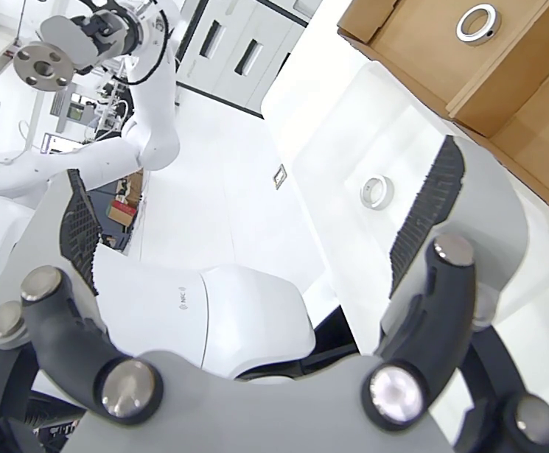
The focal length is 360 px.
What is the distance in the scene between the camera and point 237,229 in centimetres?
261.9

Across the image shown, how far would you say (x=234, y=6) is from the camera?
91.1 cm

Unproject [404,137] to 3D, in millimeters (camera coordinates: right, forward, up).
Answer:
(176, 481, 121)

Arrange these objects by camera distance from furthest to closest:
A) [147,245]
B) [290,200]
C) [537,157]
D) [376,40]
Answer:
[147,245] > [290,200] > [376,40] > [537,157]

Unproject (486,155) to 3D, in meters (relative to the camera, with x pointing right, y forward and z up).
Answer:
(0.053, 0.087, 0.017)

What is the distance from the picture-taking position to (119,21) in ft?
1.30

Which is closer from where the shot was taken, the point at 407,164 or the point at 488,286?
the point at 488,286

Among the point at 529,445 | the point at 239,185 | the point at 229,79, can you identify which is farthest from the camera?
the point at 239,185

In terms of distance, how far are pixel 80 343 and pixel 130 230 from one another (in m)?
5.65

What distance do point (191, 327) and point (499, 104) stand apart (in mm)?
483

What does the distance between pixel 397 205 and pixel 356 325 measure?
0.17 meters

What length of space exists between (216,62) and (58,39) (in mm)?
758

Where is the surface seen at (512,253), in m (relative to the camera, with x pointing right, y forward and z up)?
(0.050, 0.077, -0.006)

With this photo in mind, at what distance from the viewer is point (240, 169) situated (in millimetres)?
2783

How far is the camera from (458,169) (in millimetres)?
84

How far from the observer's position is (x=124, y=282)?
0.52 m

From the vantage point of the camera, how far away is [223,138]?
327.2 centimetres

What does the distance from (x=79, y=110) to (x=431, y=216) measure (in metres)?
6.28

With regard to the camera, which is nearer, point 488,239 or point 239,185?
point 488,239

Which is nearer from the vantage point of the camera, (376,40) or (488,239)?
(488,239)

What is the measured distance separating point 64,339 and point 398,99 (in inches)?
20.74

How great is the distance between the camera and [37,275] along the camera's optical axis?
83 mm

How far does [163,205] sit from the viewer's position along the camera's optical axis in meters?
4.29
